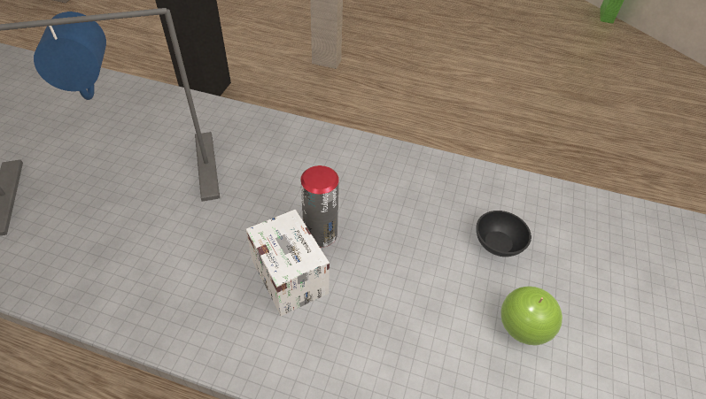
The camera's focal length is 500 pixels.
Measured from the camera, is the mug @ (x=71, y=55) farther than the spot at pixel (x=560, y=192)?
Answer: No
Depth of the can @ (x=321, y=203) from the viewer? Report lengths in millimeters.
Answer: ~684 mm
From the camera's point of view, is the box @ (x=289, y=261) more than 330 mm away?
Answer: Yes
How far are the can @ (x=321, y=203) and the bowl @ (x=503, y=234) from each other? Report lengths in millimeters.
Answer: ~308 mm
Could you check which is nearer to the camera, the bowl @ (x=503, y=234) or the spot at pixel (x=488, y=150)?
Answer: The bowl @ (x=503, y=234)
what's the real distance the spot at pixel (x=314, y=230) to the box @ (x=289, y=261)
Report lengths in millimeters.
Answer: ~91 mm
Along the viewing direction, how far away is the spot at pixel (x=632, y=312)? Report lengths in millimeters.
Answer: ~717 mm
